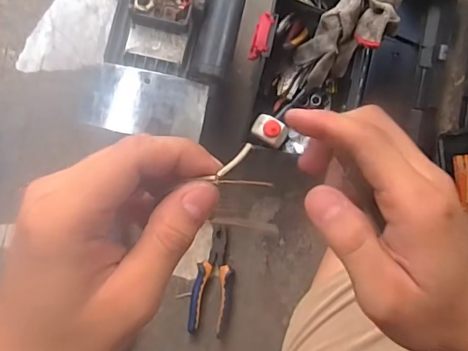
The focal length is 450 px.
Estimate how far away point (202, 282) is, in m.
0.744
